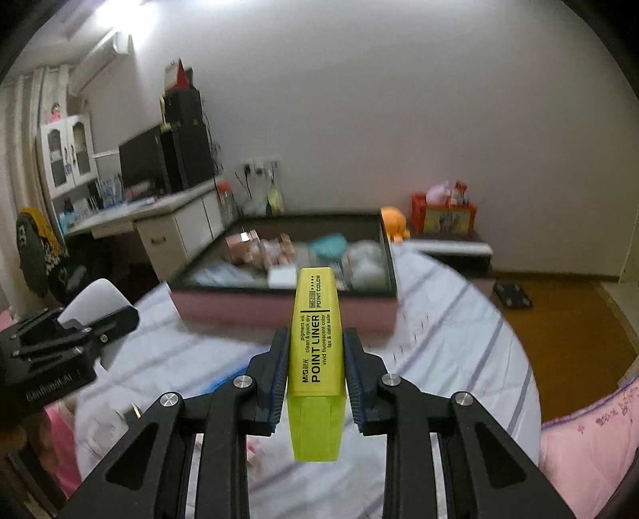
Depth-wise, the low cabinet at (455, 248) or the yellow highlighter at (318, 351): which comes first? The nearer one is the yellow highlighter.
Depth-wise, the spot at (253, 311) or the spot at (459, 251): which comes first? The nearer one is the spot at (253, 311).
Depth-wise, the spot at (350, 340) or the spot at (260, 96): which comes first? The nearer one is the spot at (350, 340).
